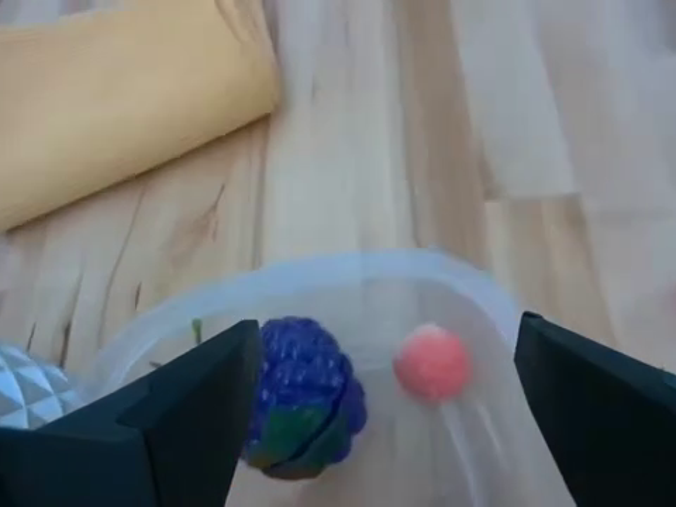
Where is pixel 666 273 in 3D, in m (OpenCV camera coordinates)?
(0.141, 0.009, 0.193)

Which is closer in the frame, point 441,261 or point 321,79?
point 441,261

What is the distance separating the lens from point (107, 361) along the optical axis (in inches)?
8.69

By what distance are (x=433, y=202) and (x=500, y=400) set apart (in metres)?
0.10

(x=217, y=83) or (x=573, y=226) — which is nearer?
(x=573, y=226)

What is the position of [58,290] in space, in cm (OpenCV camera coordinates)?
(-15.0, 2.0, 24.4)

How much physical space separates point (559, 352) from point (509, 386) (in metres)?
0.11

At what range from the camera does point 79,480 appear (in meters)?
0.05

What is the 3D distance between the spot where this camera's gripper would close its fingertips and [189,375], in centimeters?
4.9

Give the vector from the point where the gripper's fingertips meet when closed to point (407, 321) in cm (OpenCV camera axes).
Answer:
(1.9, 0.9, 8.8)

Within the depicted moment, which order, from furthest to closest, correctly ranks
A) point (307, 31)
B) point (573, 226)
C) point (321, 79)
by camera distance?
point (307, 31) > point (321, 79) > point (573, 226)

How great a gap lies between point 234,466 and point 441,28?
0.895ft

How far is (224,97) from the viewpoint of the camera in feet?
0.81

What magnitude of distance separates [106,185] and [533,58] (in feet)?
0.83

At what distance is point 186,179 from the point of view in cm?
26.2

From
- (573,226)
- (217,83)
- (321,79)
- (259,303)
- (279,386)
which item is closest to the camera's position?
(279,386)

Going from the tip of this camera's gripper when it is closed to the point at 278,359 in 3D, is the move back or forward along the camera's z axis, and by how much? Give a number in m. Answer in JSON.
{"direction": "forward", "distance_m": 0.041}

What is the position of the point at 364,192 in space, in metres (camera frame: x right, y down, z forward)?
(0.014, -0.032, 0.237)

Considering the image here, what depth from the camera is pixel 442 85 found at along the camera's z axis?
0.26m

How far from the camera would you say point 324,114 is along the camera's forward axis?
26.4 cm

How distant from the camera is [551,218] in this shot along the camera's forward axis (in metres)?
0.21

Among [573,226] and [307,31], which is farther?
[307,31]

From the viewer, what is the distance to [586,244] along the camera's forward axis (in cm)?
20.4

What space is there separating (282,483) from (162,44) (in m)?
0.24

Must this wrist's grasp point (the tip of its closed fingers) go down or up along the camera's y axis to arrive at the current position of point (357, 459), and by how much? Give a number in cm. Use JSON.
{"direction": "down", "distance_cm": 6.2}

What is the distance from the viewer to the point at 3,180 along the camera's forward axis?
24.8cm

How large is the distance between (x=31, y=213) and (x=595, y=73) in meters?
0.32
